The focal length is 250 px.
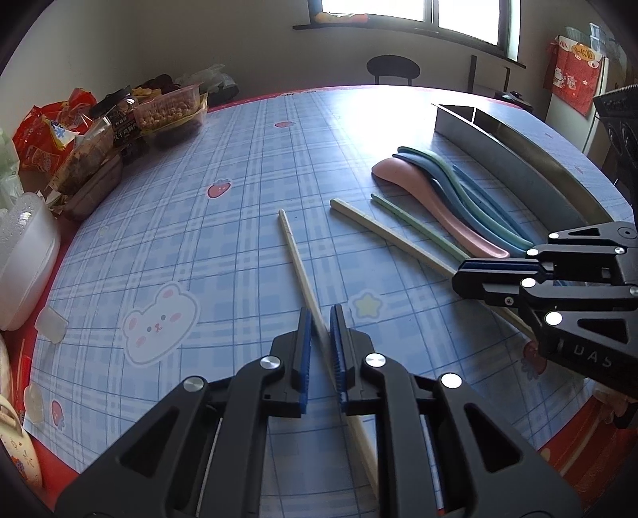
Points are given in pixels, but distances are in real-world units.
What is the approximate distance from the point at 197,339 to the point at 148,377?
0.044m

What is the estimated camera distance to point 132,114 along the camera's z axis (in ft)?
0.888

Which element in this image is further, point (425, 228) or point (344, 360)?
point (425, 228)

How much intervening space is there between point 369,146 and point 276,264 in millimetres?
178

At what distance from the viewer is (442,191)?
17.5cm

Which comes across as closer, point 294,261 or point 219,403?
point 219,403

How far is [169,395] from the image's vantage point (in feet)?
0.183

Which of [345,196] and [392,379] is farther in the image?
[345,196]

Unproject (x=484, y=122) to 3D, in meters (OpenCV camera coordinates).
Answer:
(0.244, -0.196, 0.261)

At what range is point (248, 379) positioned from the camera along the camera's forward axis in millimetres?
69

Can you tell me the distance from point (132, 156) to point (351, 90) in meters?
0.450

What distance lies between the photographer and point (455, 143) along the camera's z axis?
25.3cm

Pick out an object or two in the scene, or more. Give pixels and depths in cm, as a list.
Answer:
- black stool [393, 70]: 84.3 cm
- cream chopstick [297, 257]: 15.8 cm

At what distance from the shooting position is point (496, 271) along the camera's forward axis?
105 mm

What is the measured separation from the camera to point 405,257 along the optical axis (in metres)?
0.153

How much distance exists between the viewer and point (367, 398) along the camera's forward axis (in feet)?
0.220

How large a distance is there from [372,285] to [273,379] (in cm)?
8.7

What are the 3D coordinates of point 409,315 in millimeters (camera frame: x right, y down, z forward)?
(51, 33, 128)
